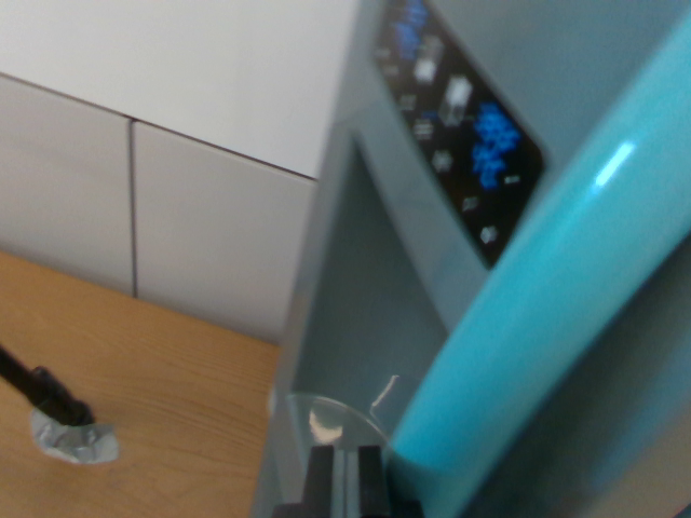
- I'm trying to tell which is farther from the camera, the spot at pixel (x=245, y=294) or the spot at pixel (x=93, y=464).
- The spot at pixel (x=245, y=294).
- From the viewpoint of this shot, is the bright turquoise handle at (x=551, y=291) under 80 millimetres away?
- No.
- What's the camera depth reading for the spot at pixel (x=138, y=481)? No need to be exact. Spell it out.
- Five hundred eleven millimetres.
